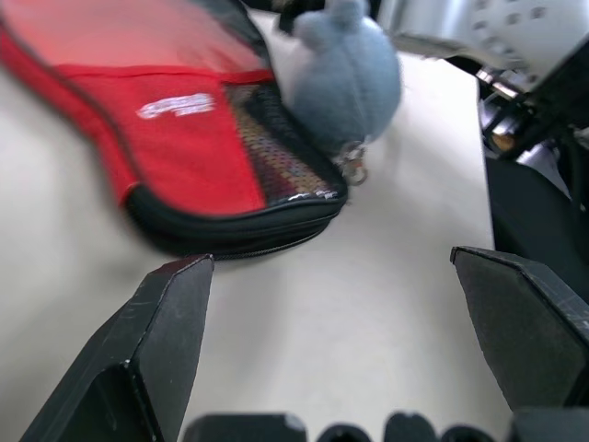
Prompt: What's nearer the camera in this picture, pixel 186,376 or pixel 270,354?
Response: pixel 186,376

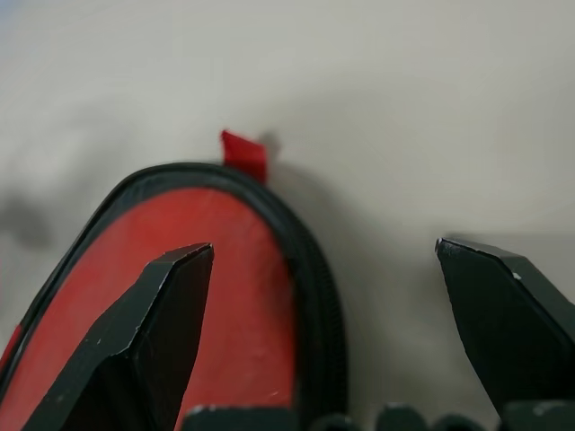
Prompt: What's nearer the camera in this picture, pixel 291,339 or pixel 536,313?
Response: pixel 536,313

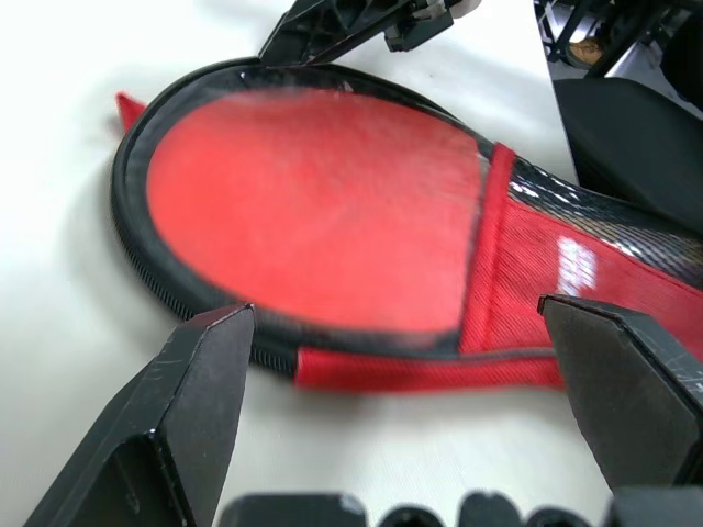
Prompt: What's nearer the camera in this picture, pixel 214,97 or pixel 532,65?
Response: pixel 214,97

